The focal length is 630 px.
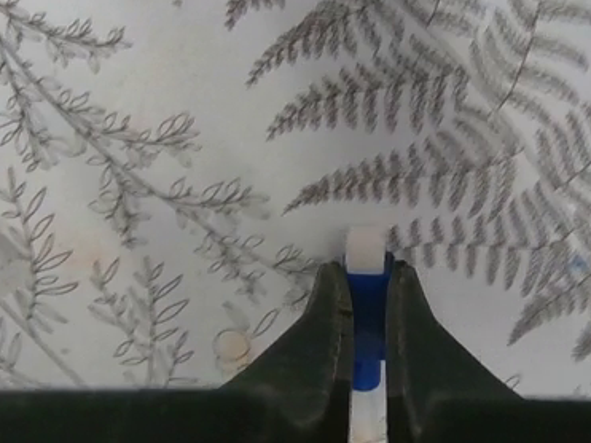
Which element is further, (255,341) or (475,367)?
(255,341)

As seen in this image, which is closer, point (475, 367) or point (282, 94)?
point (475, 367)

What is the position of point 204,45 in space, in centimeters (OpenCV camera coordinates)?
(-1.9, -3.8, 13.7)

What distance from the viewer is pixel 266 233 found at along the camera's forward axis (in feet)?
0.496

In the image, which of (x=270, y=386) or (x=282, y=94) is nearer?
(x=270, y=386)

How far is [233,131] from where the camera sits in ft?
0.469

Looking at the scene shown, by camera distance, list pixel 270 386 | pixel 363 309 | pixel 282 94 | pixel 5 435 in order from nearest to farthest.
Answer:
pixel 5 435
pixel 270 386
pixel 363 309
pixel 282 94

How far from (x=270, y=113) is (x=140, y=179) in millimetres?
34

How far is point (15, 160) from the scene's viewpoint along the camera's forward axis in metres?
0.149

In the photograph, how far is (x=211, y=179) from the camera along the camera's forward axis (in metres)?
0.147

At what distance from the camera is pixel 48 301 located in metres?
0.161

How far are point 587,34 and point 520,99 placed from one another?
0.79 inches

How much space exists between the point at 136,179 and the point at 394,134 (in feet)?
0.196

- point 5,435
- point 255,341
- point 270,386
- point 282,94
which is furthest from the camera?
point 255,341

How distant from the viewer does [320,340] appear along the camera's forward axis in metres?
0.097

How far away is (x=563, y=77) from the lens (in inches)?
5.23

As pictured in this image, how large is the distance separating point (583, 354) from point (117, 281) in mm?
120

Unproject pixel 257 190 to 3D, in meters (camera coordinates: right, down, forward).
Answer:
(-0.008, -0.007, 0.147)

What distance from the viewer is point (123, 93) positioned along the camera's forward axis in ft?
0.465

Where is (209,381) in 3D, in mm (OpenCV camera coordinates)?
(-22, 41, 167)

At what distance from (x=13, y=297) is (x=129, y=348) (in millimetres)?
30

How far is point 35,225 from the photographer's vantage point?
15.4 cm
